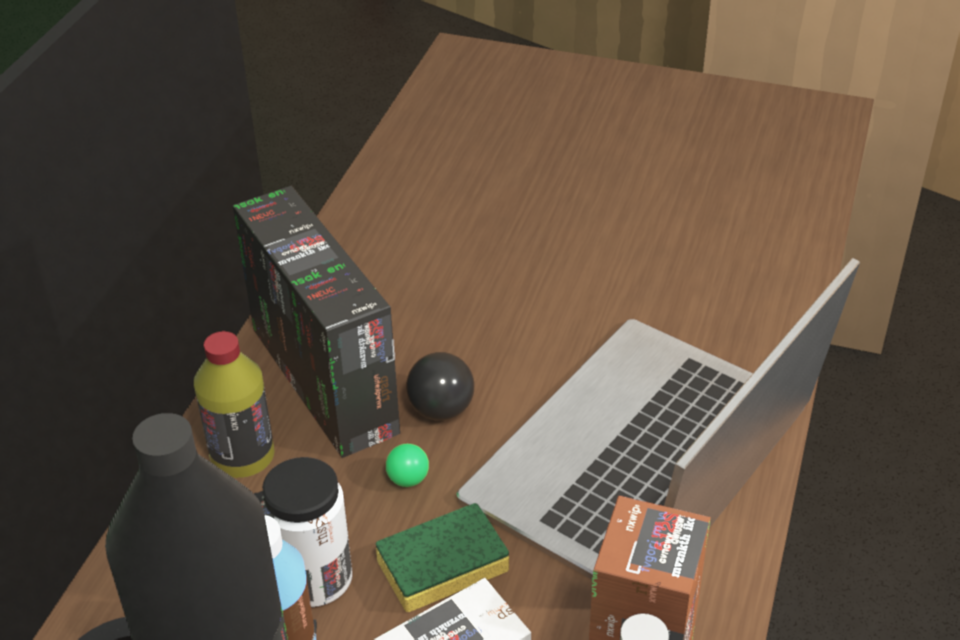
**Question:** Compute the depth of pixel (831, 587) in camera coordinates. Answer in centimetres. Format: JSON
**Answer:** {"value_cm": 236}

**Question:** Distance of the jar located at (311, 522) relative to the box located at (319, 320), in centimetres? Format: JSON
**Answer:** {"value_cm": 19}

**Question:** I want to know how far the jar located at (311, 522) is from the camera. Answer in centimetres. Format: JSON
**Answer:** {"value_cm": 111}

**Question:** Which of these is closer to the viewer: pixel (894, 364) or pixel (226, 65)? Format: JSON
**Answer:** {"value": "pixel (226, 65)"}

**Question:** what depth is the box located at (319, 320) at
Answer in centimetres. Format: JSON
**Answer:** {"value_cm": 122}

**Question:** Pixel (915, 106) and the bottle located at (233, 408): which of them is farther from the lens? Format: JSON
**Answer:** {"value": "pixel (915, 106)"}

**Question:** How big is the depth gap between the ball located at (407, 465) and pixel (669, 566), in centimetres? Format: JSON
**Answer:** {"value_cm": 32}

